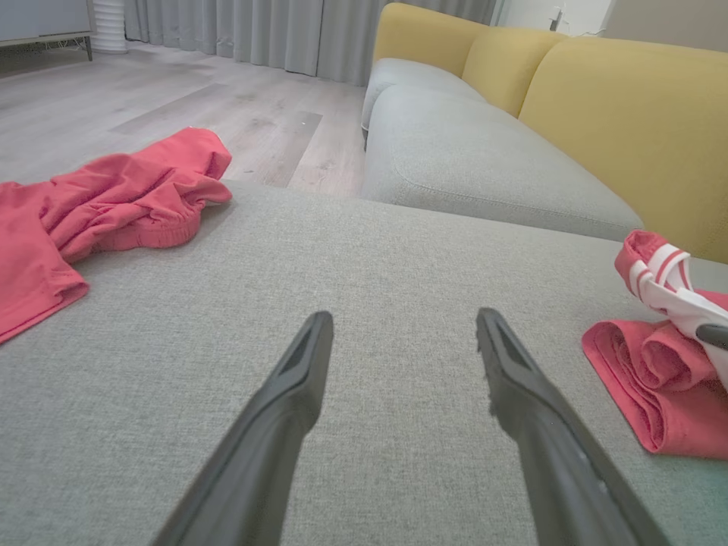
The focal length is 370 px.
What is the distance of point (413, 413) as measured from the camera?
20.9cm

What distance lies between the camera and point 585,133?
1054 millimetres

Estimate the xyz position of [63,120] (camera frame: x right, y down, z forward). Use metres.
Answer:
(-1.196, -0.607, 1.574)

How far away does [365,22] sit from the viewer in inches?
130.65

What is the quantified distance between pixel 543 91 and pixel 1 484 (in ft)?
5.50

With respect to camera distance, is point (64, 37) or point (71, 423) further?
point (64, 37)

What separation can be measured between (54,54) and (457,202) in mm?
3097

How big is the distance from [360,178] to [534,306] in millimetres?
1352

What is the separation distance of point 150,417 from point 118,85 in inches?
99.87

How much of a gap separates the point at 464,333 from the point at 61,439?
0.772ft

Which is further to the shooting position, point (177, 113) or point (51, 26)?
point (51, 26)

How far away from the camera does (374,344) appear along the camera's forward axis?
0.25 metres

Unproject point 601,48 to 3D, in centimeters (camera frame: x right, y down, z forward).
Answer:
(74.5, -71.1, 109.7)

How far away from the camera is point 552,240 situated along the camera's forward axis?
1.426 feet

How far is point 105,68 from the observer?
2406 mm

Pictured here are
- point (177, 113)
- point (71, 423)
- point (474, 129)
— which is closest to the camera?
point (71, 423)

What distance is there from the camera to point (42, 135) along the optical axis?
1427 millimetres

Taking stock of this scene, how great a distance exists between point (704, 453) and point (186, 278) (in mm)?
364

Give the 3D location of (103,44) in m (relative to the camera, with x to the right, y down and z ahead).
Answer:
(-1.814, -1.597, 2.741)

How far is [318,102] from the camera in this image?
2640mm

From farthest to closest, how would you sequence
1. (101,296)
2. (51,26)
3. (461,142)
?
(51,26)
(461,142)
(101,296)

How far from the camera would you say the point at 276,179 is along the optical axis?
1.42m

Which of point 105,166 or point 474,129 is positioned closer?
point 105,166
